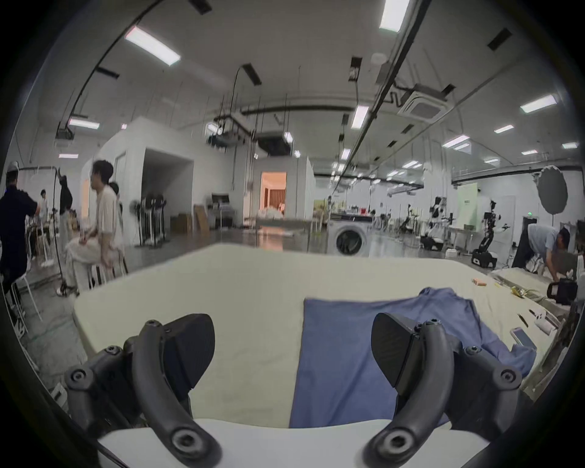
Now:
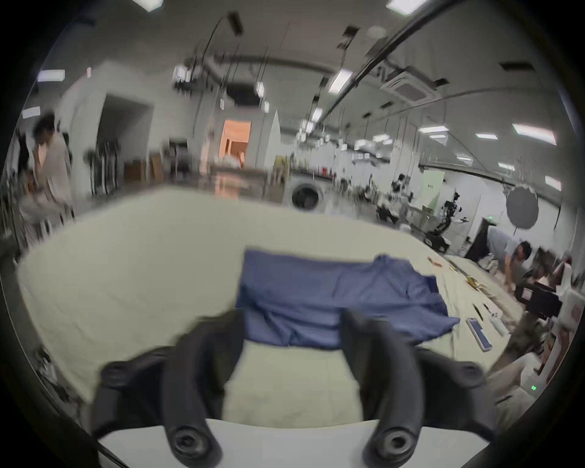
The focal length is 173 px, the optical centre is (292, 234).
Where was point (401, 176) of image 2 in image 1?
[438, 199]
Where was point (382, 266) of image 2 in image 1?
[426, 298]
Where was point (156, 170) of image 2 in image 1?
[202, 224]
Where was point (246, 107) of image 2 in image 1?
[279, 157]
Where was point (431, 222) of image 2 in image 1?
[475, 240]
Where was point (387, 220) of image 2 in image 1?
[432, 248]
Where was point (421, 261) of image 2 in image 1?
[465, 286]
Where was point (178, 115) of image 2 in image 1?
[217, 170]
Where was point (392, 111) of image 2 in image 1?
[414, 133]
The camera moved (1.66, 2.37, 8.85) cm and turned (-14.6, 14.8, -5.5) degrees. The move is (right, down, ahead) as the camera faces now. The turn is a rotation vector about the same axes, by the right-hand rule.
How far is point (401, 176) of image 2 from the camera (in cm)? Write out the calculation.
Same point in image 1: (438, 199)
Lens distortion: too large to triangulate
Depth ≈ 433.6 cm
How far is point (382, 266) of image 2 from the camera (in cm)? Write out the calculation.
Same point in image 1: (426, 298)
Lens distortion: too large to triangulate
Depth ≈ 55.1 cm
